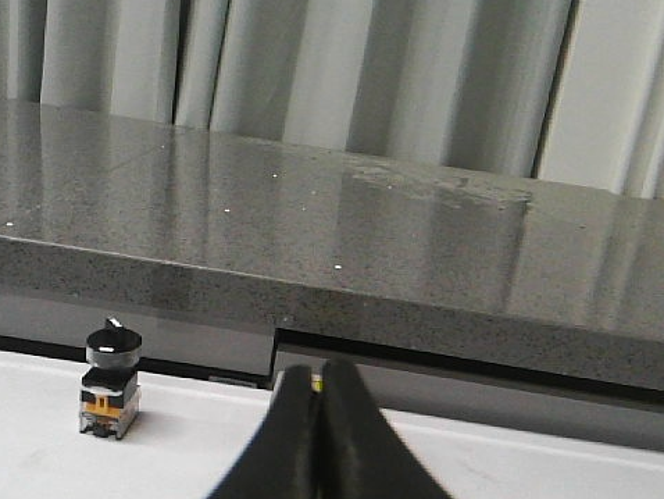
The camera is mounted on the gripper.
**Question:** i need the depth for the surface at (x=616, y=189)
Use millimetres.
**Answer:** 1118 mm

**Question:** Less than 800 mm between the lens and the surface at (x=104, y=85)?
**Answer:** nope

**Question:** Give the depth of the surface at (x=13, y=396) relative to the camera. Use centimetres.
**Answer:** 48.3 cm

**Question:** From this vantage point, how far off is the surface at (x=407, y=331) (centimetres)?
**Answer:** 51.3 cm

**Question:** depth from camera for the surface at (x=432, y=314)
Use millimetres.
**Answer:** 508 mm

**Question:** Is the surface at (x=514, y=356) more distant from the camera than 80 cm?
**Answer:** nope

